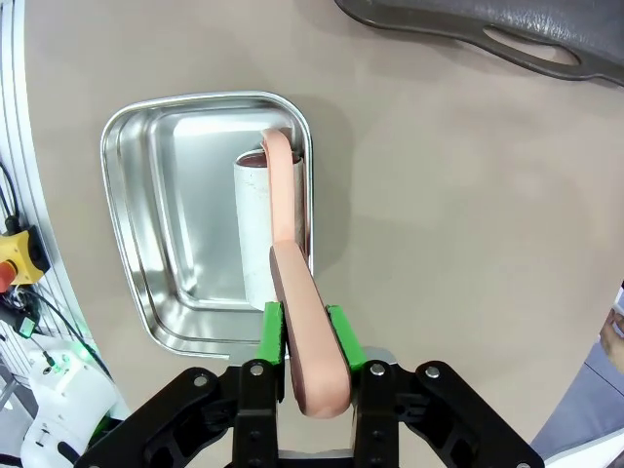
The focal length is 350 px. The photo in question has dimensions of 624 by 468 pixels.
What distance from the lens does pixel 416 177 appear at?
24.6 centimetres

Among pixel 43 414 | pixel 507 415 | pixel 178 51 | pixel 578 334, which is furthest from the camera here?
pixel 43 414

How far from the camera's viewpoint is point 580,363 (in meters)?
0.339

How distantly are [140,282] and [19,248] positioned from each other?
349mm

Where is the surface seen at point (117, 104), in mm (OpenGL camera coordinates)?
(-147, 102, -224)

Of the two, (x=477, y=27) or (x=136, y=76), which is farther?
(x=136, y=76)

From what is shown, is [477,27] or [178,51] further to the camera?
[178,51]

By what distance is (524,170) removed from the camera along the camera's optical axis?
239mm

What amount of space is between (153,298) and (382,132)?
21.0 cm

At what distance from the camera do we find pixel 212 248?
0.901 ft

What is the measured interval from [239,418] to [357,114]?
0.202m

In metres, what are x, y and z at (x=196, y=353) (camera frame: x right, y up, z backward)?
(-0.089, -0.086, -0.252)

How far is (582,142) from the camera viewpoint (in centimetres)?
22.4

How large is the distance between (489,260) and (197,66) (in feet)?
0.899

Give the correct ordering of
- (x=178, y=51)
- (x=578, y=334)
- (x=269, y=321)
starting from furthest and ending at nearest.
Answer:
(x=578, y=334) > (x=178, y=51) > (x=269, y=321)

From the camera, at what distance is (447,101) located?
0.221 metres

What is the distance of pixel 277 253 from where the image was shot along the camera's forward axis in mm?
181

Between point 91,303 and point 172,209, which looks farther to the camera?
point 91,303

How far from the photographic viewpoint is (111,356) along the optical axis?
0.341 meters

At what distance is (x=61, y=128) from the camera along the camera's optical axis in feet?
0.753

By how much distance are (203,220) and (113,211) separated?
7.6 cm

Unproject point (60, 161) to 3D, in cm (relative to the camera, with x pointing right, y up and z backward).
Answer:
(-21.5, 6.8, -24.2)

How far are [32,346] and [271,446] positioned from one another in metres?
0.749
